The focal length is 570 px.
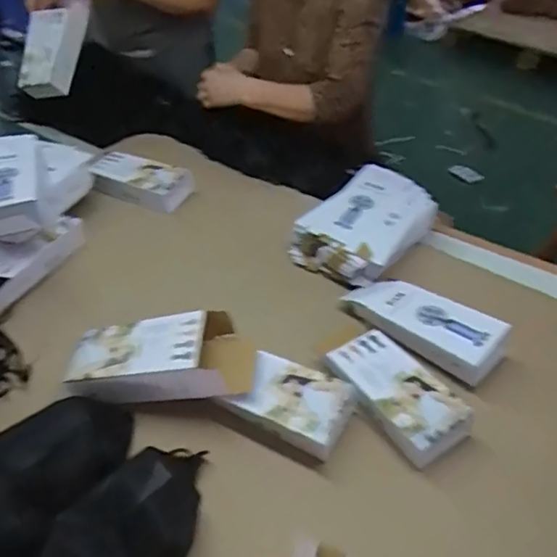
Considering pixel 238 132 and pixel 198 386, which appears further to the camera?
pixel 238 132

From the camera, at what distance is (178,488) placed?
0.643 meters

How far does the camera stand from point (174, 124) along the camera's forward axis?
1395mm

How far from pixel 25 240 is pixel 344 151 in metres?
0.675

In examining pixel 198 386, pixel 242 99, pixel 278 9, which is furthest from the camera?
pixel 278 9

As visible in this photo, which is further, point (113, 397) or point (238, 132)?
point (238, 132)

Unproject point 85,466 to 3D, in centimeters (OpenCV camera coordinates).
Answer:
(-21.3, 20.8, 62.4)

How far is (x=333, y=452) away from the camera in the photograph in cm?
73.2

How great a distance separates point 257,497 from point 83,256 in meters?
0.514

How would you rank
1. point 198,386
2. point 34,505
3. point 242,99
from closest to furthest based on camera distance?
point 34,505 → point 198,386 → point 242,99

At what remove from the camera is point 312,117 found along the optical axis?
1.149m

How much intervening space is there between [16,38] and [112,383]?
122.0 centimetres

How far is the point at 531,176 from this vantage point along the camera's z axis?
2285 mm

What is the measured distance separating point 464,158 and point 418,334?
1.793 meters

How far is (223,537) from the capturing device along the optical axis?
26.09 inches

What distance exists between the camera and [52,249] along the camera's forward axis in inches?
36.66

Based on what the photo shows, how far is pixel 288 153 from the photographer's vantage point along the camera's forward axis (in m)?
1.181

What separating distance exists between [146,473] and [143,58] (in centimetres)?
109.1

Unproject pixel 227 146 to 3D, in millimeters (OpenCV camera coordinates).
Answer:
(-108, -279, 1193)

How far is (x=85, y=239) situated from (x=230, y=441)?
0.457 m

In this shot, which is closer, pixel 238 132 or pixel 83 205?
pixel 83 205

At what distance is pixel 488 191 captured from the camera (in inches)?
91.67

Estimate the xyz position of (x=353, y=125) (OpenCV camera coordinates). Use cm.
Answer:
(16.3, -33.2, 122.7)
